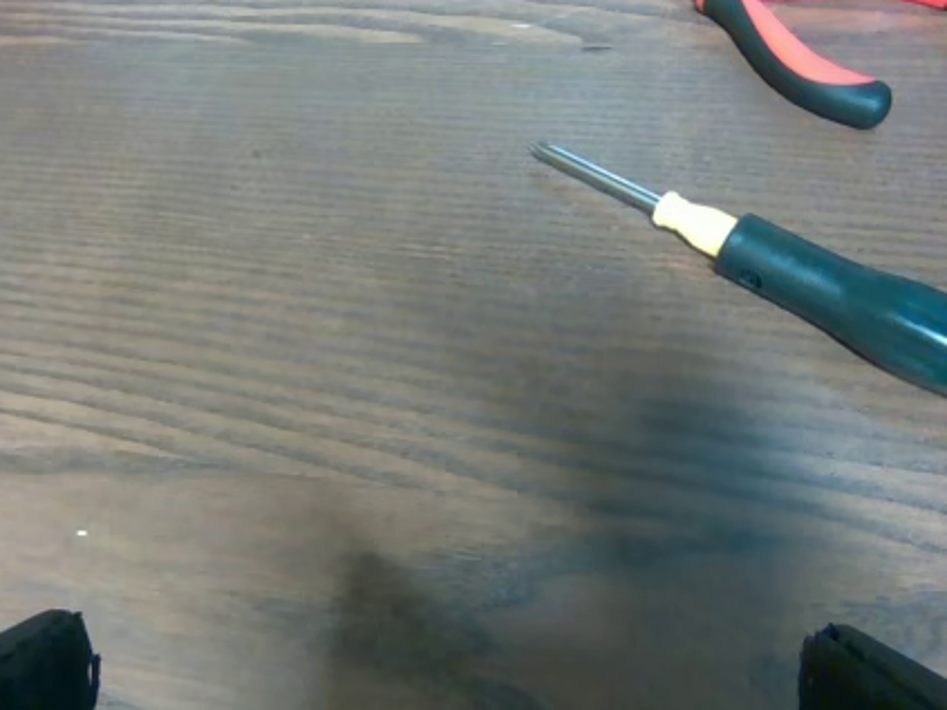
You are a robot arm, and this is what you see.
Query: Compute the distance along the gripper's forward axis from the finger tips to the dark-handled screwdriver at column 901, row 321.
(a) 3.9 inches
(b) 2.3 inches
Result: (a) 3.9 inches
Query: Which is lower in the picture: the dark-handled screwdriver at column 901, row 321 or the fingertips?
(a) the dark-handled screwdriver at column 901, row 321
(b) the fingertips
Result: (b) the fingertips
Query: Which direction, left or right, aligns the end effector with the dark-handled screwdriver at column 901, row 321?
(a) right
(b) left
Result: (a) right
